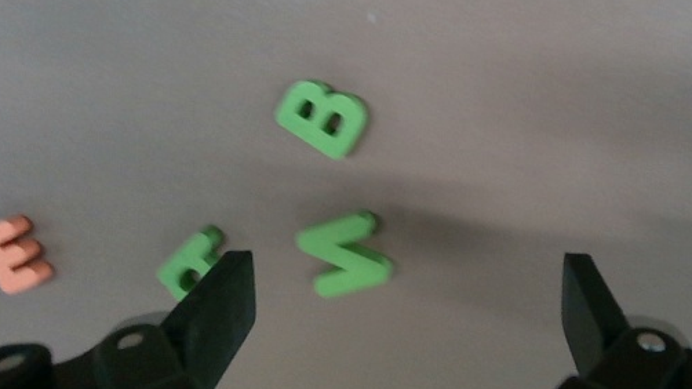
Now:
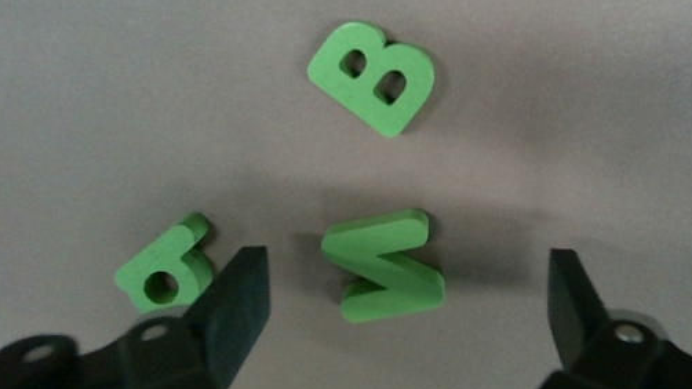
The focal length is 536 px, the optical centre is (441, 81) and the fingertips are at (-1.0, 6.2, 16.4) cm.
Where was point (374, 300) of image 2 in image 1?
[337, 279]
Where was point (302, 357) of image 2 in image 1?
[292, 328]
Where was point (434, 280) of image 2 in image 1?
[383, 262]
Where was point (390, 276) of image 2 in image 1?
[348, 260]
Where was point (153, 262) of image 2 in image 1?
[184, 263]
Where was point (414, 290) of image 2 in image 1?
[367, 270]
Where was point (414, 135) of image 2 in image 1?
[355, 157]
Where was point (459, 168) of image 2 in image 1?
[391, 178]
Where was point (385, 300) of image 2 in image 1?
[346, 279]
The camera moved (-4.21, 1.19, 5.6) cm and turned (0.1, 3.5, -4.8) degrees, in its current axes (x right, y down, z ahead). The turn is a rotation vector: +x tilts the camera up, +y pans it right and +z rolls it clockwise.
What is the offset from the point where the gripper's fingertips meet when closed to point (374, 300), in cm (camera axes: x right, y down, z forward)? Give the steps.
Match in image 1: (337, 279)
Lens distortion: small
Without the rotation = (337, 279) rotated by (-0.1, -3.5, 4.8) degrees = (286, 272)
Parallax in x = 286 - 374 = -88 px
Pixels from centre = 286 - 441 = -155 px
Depth = (focal length * move right - pixels from centre * move ahead) / parallax = (536 * (-4.21) - (-155) * 5.6) / (-88) = (-2256.56 - (-868)) / (-88) = -1388.56 / (-88) = 15.8 cm
Right of the camera = (x - centre x) * depth / focal length = (374 - 441) * 15.8 / 536 = -2.0 cm
Down from the camera = (y - centre y) * depth / focal length = (300 - 81) * 15.8 / 536 = 6.5 cm
Offset = (right, down, depth) - fingertips = (-2.0, 6.5, 15.8) - (-1.0, 6.2, 16.4) = (-1.0, 0.3, -0.6) cm
Between the fingers? yes
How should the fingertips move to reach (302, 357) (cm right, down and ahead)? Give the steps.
Match in image 1: (292, 328)
Lens distortion: small
Without the rotation = (292, 328) rotated by (-0.1, -3.5, 4.8) degrees = (235, 319)
Parallax in x = 235 - 302 = -67 px
Pixels from centre = 235 - 441 = -206 px
Depth = (focal length * move right - pixels from centre * move ahead) / parallax = (536 * (-4.21) - (-206) * 5.6) / (-67) = (-2256.56 - (-1153.6)) / (-67) = -1102.96 / (-67) = 16.5 cm
Right of the camera = (x - centre x) * depth / focal length = (302 - 441) * 16.5 / 536 = -4.3 cm
Down from the camera = (y - centre y) * depth / focal length = (357 - 81) * 16.5 / 536 = 8.5 cm
Offset = (right, down, depth) - fingertips = (-4.3, 8.5, 16.5) - (-1.0, 6.2, 16.4) = (-3.3, 2.3, 0.1) cm
Between the fingers? no
